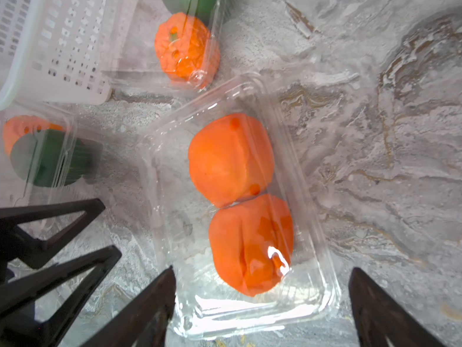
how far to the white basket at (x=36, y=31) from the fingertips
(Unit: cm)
28.0 centimeters
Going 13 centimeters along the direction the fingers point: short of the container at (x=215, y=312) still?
no
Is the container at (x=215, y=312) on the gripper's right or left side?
left
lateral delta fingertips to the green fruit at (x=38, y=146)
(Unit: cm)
left 24.3 centimeters
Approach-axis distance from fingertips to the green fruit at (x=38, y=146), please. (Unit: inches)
5.4 inches
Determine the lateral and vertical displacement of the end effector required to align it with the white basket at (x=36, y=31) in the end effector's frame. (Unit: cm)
left 20.8 centimeters and up 11.1 centimeters
